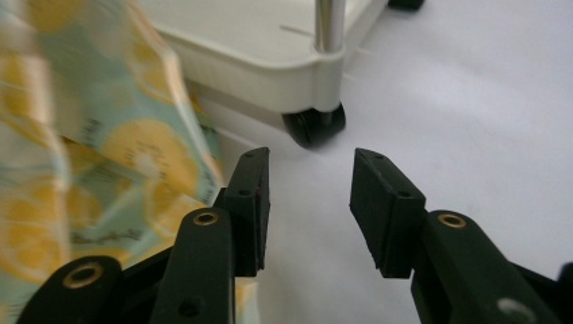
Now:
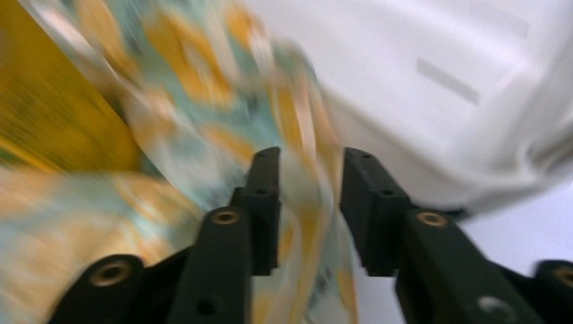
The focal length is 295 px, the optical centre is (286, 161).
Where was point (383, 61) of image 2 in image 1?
[256, 30]
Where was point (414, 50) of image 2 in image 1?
[280, 18]
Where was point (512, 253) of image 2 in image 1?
[388, 149]
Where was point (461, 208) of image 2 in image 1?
[314, 109]
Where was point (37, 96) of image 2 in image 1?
out of view
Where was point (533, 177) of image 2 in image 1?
[319, 56]
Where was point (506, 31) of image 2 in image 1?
out of view
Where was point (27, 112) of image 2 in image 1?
out of view
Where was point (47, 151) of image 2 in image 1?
out of view
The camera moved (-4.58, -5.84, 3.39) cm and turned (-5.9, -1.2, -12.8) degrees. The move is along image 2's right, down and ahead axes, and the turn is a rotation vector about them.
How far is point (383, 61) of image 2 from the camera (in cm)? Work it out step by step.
In image 1: (256, 30)
Lens distortion: small
With the camera's turn undone = (256, 30) rotated by (5.9, 1.2, 12.8) degrees = (296, -11)
Shift in x = 296 − 383 = -87 px
Pixels from centre = 296 − 286 = 10 px
Depth = (focal length × move right − pixels from centre × move ahead) ÷ shift = (295 × (-4.58) − 10 × 3.39) ÷ (-87) = (-1351.1 − 33.9) ÷ (-87) = -1385 ÷ (-87) = 15.9 cm
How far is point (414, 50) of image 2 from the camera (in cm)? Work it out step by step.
In image 1: (280, 18)
Lens distortion: small
With the camera's turn undone = (280, 18) rotated by (5.9, 1.2, 12.8) degrees = (323, -18)
Shift in x = 323 − 414 = -91 px
Pixels from centre = 323 − 286 = 37 px
Depth = (focal length × move right − pixels from centre × move ahead) ÷ shift = (295 × (-4.58) − 37 × 3.39) ÷ (-91) = (-1351.1 − 125.43) ÷ (-91) = -1476.53 ÷ (-91) = 16.2 cm
